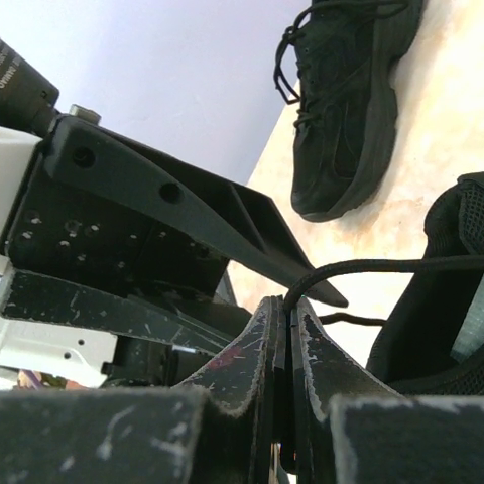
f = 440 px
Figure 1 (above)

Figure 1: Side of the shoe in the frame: right.
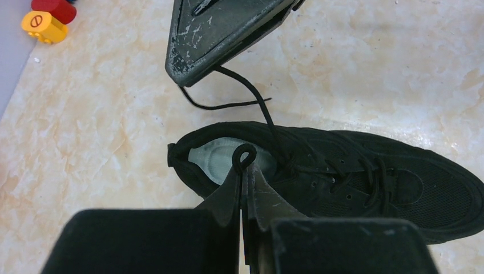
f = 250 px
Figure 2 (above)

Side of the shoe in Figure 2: right.
